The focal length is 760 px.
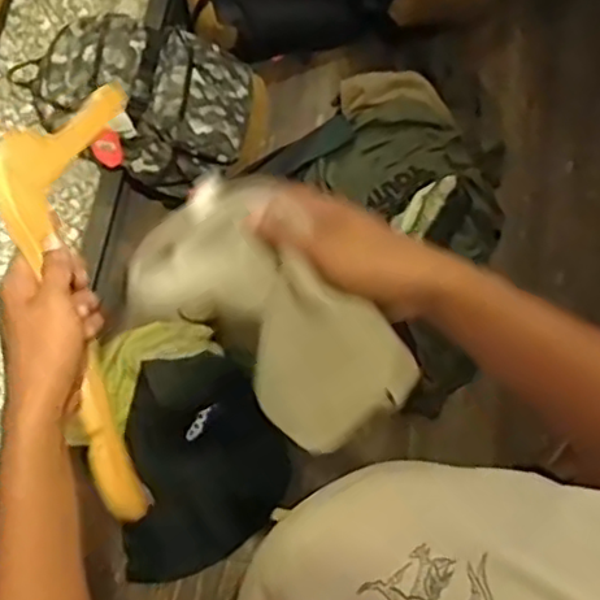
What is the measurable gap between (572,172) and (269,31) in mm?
809

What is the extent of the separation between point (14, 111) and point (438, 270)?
55.75 inches

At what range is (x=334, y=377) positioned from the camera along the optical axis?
21.07 inches

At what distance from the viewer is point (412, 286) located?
514mm

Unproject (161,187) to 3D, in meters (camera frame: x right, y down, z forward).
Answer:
(-0.291, -0.237, 1.590)

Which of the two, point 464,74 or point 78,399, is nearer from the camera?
point 78,399

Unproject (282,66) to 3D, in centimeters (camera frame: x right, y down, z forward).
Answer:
(-4.3, -55.9, 182.5)

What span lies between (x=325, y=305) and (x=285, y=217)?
70mm

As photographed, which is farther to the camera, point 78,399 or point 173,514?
point 173,514

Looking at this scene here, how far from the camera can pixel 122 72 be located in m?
1.473

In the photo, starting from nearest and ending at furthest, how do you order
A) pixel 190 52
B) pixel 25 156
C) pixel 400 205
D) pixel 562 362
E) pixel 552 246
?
pixel 562 362 → pixel 25 156 → pixel 400 205 → pixel 190 52 → pixel 552 246

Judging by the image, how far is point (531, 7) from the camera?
1775 mm

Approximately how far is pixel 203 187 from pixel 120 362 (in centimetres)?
104.3

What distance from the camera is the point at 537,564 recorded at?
1.111ft

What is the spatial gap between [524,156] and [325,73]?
1.625 feet

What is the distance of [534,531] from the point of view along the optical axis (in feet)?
1.186

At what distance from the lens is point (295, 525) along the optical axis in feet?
1.725

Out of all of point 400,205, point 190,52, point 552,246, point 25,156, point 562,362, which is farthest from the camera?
point 552,246

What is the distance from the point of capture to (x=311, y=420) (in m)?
0.555

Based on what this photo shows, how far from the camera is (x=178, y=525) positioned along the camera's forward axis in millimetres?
1420

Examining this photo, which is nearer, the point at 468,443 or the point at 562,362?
the point at 562,362

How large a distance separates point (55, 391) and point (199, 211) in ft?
0.532

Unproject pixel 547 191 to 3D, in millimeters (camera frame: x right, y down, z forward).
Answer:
(557, -245, 1737)
